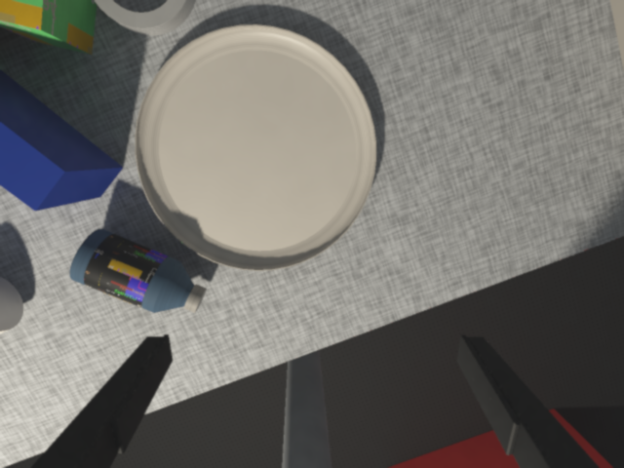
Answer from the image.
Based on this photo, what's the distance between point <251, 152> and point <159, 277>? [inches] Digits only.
7
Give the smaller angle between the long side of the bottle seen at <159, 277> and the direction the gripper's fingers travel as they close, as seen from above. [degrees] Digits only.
25
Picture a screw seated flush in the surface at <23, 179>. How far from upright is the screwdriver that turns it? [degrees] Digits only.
0
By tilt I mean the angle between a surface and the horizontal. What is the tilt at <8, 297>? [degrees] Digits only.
90
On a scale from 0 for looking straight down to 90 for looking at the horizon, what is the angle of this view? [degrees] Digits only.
12
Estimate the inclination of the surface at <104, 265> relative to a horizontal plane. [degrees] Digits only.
17
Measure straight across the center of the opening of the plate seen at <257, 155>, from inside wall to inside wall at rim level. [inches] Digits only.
10
